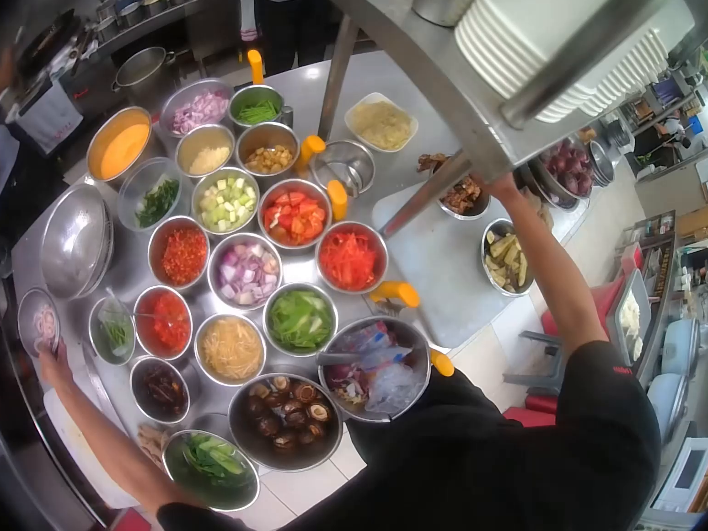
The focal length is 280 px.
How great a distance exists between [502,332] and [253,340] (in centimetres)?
156.7

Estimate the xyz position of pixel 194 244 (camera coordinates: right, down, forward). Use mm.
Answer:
(-300, -37, 468)

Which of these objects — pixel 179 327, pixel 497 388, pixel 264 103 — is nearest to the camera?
pixel 179 327

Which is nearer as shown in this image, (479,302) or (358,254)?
(358,254)

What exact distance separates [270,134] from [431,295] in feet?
1.597

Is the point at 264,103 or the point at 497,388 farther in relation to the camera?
the point at 497,388

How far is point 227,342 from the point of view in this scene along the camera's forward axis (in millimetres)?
422

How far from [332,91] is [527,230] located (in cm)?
37.9

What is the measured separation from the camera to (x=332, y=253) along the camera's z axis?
0.513m

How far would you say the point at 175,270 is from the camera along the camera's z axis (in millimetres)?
443

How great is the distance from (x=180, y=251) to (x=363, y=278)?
0.350m

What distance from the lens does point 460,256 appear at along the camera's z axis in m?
0.573

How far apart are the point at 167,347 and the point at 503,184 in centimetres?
65.5

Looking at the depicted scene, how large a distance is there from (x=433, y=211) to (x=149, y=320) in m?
0.631

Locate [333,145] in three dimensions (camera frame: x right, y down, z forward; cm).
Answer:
(-3.8, -21.5, 47.5)

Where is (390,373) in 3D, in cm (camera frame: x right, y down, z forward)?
(6.3, 19.4, 47.5)

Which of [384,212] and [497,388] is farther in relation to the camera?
[497,388]

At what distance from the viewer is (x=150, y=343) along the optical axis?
415 mm

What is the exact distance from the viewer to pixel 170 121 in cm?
46.9

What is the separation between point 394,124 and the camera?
0.554 metres

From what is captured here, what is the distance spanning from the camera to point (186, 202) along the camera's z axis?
0.464 m

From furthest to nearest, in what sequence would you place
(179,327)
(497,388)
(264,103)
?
(497,388) > (264,103) > (179,327)

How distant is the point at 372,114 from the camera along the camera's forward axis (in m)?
0.553
